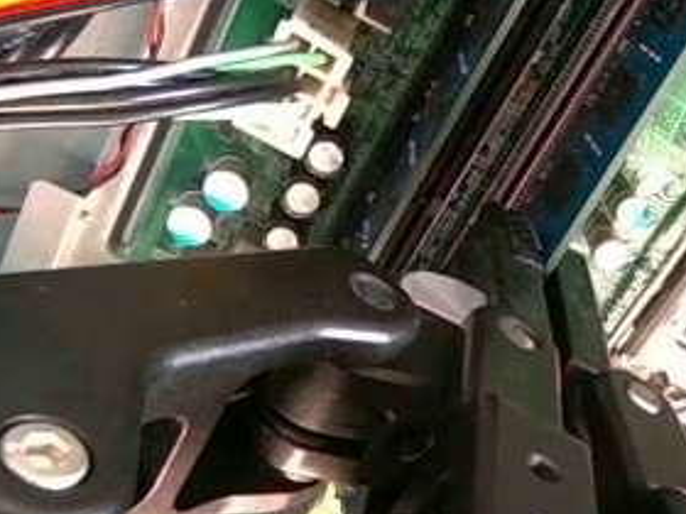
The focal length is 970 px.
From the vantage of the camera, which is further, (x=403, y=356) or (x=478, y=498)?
(x=403, y=356)

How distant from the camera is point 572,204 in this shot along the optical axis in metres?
0.164

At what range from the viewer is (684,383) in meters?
0.191

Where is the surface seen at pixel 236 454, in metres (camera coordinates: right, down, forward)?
(-0.013, 0.024, 0.117)

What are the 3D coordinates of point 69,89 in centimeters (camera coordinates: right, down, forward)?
(-3.3, -2.0, 12.5)

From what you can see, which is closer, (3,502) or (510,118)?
(3,502)

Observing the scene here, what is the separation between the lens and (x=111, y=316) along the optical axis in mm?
93

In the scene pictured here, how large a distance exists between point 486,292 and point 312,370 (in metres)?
0.037

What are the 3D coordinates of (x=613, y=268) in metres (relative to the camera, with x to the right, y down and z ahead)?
(0.052, 0.002, 0.184)

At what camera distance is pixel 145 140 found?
187 millimetres

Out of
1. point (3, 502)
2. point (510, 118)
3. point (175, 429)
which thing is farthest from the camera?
point (510, 118)

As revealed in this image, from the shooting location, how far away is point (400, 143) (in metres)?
0.170

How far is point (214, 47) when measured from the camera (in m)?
0.172

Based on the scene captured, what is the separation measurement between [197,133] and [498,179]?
0.054m

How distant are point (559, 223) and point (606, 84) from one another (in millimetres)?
25

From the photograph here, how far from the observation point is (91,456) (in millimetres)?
76

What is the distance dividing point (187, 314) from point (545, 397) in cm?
4.5

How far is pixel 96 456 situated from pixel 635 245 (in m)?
0.131

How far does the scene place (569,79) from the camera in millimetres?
165

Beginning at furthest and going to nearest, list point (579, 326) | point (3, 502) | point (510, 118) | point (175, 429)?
point (510, 118)
point (579, 326)
point (175, 429)
point (3, 502)

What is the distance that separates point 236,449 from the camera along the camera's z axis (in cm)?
11.7

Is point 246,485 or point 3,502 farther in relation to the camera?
point 246,485

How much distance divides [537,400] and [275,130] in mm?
64
